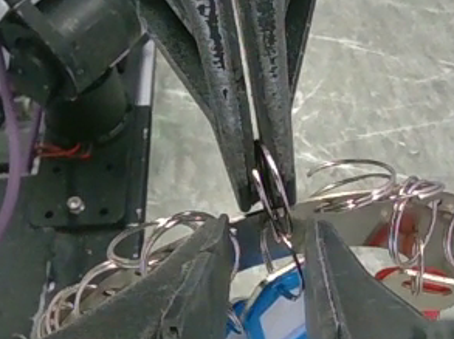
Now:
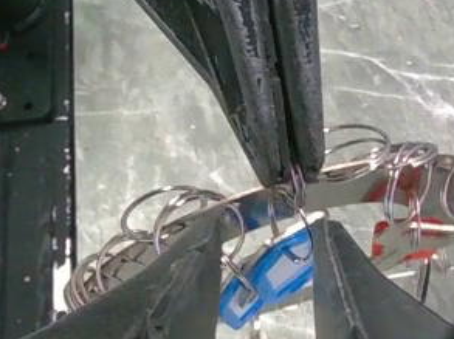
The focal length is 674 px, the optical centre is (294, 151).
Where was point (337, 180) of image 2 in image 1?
moved
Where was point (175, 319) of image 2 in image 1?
on the gripper
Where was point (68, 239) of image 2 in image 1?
out of view
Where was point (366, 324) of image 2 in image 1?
on the gripper
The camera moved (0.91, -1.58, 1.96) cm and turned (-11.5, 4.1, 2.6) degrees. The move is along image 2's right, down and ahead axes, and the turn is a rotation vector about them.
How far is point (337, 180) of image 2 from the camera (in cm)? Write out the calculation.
Match in image 1: it moved, so can't triangulate
Depth by eye ≈ 16.9 cm
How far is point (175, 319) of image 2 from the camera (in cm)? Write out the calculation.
Match in image 1: it moves with the camera, so can't triangulate
Depth by eye ≈ 9.2 cm
